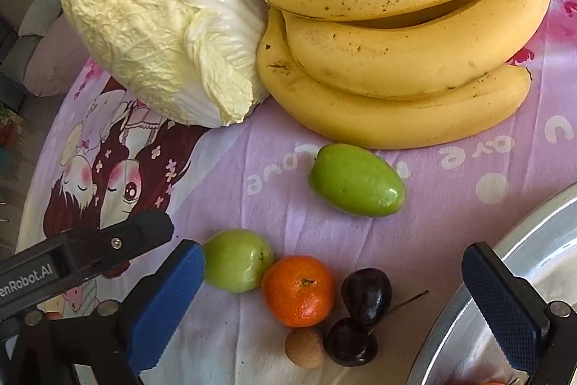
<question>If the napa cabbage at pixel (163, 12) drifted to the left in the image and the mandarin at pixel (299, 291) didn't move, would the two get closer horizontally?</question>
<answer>No.</answer>
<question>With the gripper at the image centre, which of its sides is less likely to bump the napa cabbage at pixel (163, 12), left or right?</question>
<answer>Right.</answer>
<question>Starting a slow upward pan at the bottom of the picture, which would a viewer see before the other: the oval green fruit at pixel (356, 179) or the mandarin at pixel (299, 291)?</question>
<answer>The mandarin.</answer>
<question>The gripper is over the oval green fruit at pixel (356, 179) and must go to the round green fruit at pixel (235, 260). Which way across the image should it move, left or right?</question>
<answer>Left.</answer>
